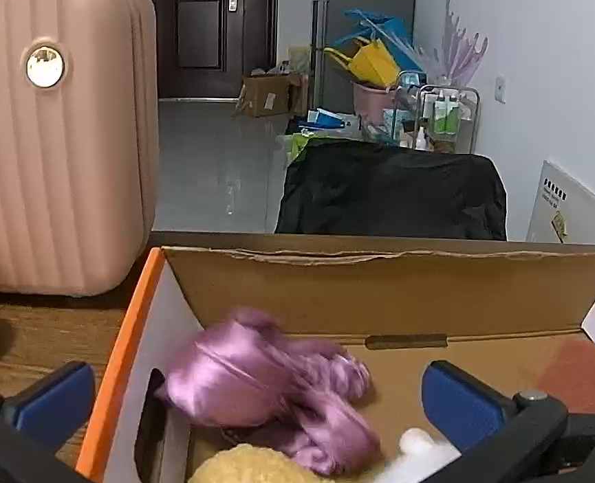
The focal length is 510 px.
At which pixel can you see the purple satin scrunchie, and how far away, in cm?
(264, 385), 21.6 cm

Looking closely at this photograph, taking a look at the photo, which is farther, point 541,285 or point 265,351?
point 541,285

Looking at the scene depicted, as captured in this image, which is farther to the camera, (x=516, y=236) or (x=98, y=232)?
(x=516, y=236)

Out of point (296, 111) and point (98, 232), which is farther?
point (296, 111)

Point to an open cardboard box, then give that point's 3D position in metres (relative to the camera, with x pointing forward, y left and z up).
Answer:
[372,281], at (0.314, -0.046, -0.024)

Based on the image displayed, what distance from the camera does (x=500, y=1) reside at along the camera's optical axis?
5.184 ft

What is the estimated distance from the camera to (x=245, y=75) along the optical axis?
438.2cm

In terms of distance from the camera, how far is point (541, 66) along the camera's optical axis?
53.23 inches

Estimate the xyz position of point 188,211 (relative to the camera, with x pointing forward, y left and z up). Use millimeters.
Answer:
(2437, 525, 143)

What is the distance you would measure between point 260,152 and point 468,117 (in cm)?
172.4

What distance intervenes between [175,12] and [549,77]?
363.8cm

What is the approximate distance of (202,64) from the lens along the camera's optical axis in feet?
14.208

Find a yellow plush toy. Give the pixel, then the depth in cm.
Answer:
[264,474], 17.4 cm

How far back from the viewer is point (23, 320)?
0.326 metres

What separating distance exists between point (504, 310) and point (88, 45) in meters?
0.315

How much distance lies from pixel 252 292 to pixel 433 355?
12.6cm

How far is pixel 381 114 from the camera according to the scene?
2.394 meters

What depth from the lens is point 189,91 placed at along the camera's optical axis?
4433 millimetres

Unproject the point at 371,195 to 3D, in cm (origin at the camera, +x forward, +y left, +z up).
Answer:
(111.8, -16.1, 10.0)

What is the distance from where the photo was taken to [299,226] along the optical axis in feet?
3.569
